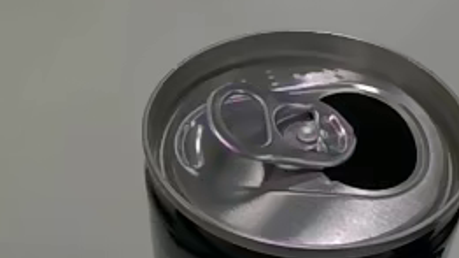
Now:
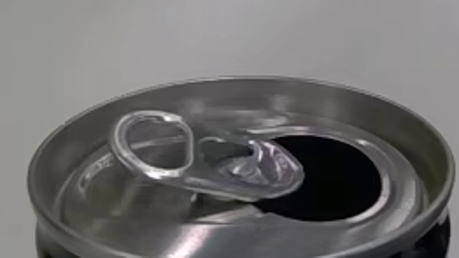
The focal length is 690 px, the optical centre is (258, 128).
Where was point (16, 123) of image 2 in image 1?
[29, 82]
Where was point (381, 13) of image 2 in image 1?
out of view
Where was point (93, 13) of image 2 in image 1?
out of view
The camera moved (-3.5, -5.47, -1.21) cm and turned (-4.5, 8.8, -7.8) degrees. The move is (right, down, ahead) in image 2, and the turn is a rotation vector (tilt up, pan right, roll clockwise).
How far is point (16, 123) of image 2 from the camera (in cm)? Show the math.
Same point in image 1: (29, 82)
Lens distortion: small
Without the rotation = (29, 82) rotated by (4.5, -8.8, 7.8) degrees = (-86, -18)
Shift in y = -18 - 123 = -141 px
Pixels from centre = -18 - 128 = -146 px
Depth = (focal length × move down - pixels from centre × move ahead) / shift = (690 × (-5.47) - (-146) × (-1.21)) / (-141) = (-3774.3 - 176.66) / (-141) = -3950.96 / (-141) = 28.0 cm
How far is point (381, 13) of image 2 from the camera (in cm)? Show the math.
Same point in image 1: out of view, so can't triangulate
Estimated depth ≈ 39.7 cm
